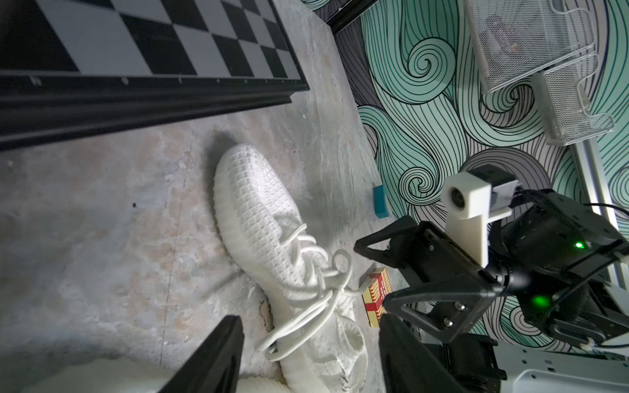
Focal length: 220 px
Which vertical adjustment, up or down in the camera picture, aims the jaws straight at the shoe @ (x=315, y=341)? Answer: Down
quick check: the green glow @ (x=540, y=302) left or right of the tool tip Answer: Right
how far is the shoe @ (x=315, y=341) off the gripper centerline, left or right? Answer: Right: 0.4 centimeters
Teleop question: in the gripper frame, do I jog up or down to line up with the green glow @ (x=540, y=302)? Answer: Down
